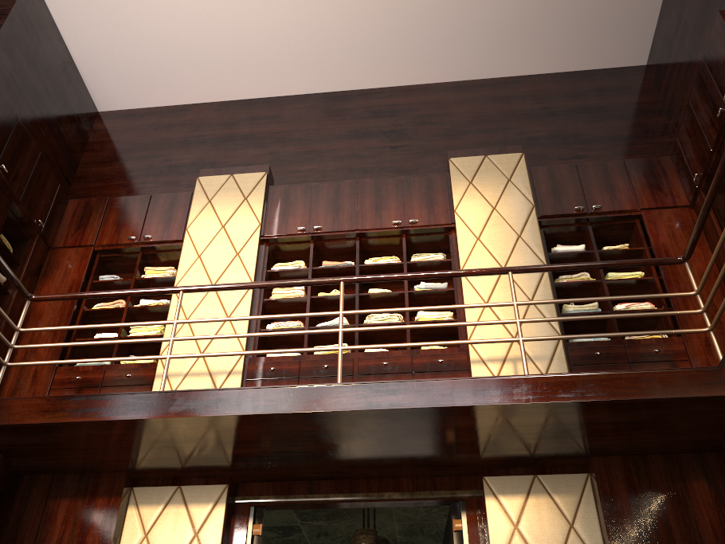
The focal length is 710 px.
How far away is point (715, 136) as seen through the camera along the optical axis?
475cm

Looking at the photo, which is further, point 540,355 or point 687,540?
point 540,355

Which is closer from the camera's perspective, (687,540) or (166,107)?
(687,540)

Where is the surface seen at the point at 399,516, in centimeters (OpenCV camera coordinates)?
(26, 174, 501)

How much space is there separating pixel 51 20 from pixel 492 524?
18.7 feet

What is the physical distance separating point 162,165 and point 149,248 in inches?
52.8

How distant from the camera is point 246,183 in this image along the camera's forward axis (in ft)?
19.0

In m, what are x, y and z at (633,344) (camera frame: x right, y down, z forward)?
(1.74, 0.47, 4.57)

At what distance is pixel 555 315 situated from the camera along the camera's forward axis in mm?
4692

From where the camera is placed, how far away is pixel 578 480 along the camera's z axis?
3.99 m

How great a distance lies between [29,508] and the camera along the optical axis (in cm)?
409

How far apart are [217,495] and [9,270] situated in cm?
180

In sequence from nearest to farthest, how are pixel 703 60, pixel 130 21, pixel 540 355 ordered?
pixel 540 355 → pixel 703 60 → pixel 130 21

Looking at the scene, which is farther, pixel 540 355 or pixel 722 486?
pixel 540 355

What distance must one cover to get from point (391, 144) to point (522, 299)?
7.57 ft

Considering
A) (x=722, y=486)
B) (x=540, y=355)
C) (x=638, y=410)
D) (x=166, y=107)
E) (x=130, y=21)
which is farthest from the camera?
(x=166, y=107)

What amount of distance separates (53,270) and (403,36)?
3705 mm

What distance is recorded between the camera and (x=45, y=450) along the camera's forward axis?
156 inches

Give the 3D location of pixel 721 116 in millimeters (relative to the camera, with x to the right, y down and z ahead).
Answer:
(2329, -1008, 4650)

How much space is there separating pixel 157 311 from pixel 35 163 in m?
1.53

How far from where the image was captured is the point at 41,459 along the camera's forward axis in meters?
4.06

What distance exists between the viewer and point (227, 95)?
279 inches

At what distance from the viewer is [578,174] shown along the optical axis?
5.57m
